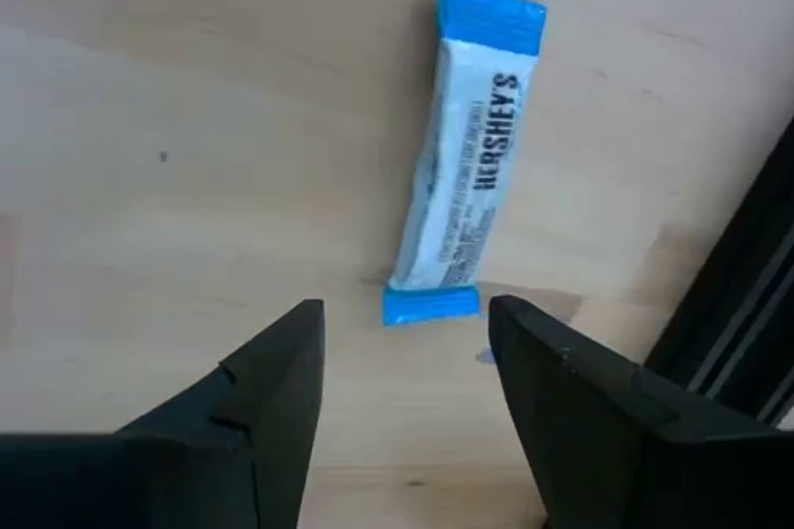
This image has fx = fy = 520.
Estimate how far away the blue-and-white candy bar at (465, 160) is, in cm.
14.9
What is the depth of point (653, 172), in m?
0.176
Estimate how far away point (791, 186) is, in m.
0.179
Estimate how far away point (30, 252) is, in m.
0.134
